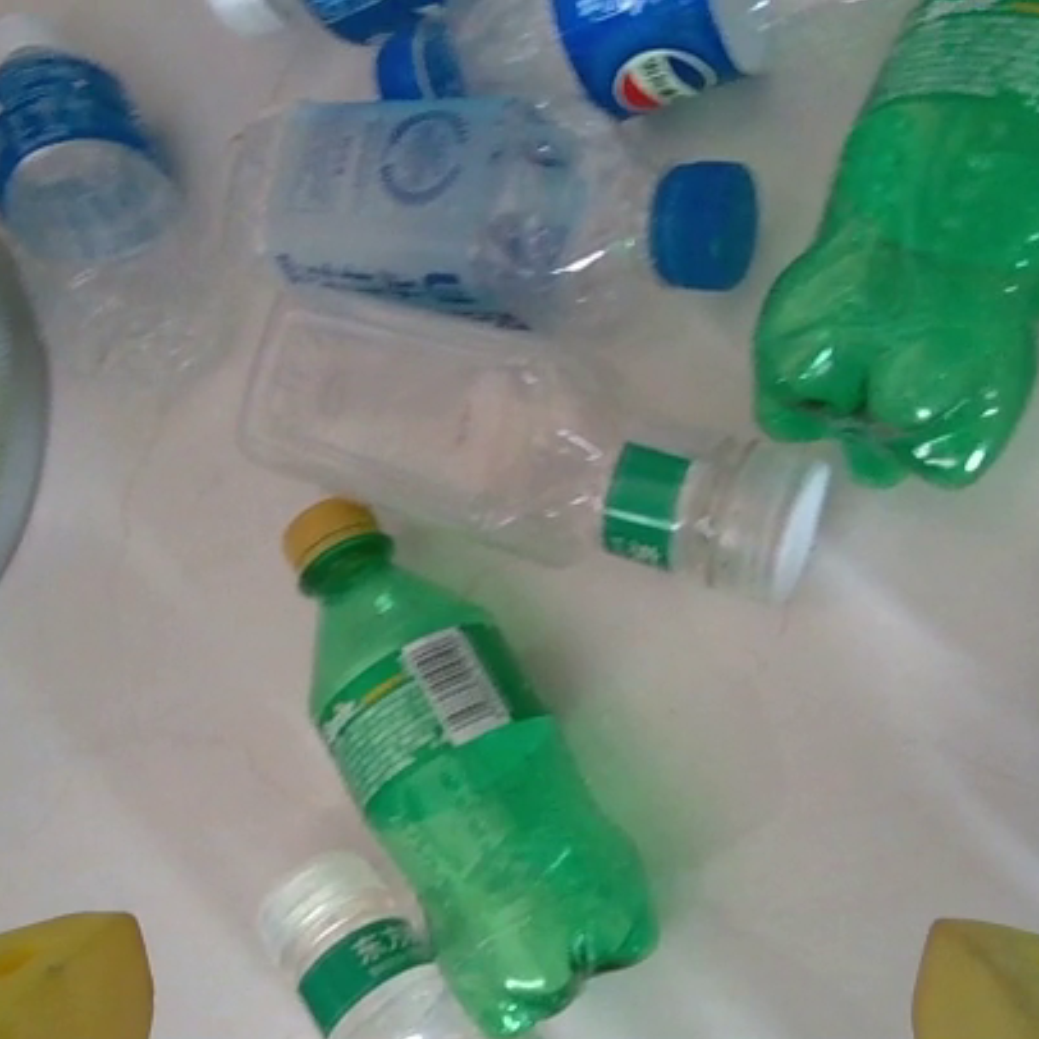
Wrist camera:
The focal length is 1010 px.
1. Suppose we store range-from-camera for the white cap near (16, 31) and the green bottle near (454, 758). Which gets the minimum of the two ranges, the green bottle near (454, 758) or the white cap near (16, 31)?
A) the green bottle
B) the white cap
A)
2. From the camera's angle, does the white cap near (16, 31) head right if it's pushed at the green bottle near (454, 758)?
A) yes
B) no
A)
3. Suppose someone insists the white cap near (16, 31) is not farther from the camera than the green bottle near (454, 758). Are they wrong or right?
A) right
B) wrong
B)
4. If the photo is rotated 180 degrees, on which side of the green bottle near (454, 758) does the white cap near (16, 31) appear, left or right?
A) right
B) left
A)
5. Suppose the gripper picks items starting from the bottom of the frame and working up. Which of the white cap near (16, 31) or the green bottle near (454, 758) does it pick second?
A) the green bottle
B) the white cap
B)
